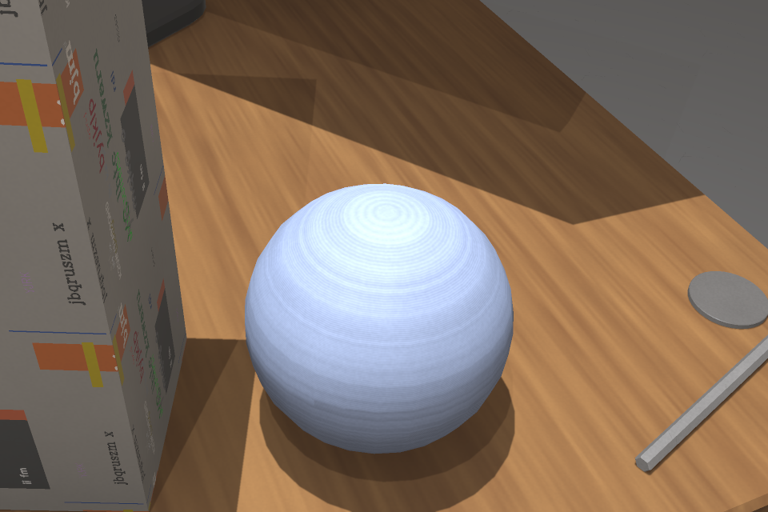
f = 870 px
Let me check the distance from the coin at [728, 299] to the ball at [378, 318]. Give it in cm. Roughly is fine. Don't use digits.
Answer:
Fourteen centimetres
What's the distance to the point at [470, 214] from the camera position in cm? Roughly is fine. Don't use digits.
Answer:
Thirty-one centimetres
how far away is the point at [350, 416] from the point at [470, 214]
Give it in cm. Roughly is fine. Don't use digits.
Answer:
Thirteen centimetres
What's the camera's distance to the point at [745, 415] in cm? Roughly is fine. Don't use digits.
Answer:
Twenty-four centimetres
Distance between the point at [84, 119] and the point at [463, 437] please
Give it in cm. Roughly is fine. Don't use digits.
Answer:
Thirteen centimetres
Taking 60 centimetres as the threshold, is the coin at [728, 299] beyond it from the camera?
Answer:
No
What's the distance from my viewpoint to the ball at [378, 318] in cm? Roughly is fine. Don't use digits.
Answer:
Eighteen centimetres
